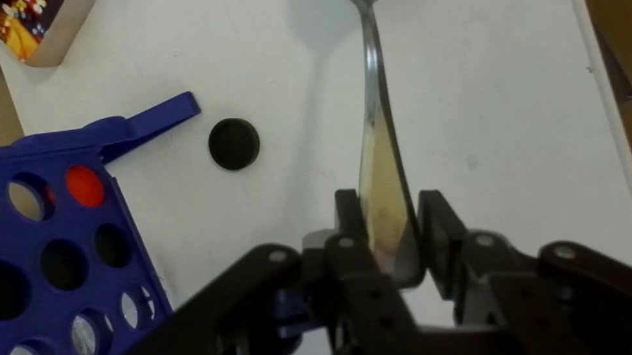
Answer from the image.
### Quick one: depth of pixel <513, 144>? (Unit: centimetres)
about 24.8 cm

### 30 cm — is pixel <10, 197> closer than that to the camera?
yes

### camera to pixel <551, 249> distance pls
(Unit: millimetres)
about 124 mm

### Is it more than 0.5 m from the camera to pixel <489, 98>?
no

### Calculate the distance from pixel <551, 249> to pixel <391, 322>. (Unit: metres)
about 0.058 m

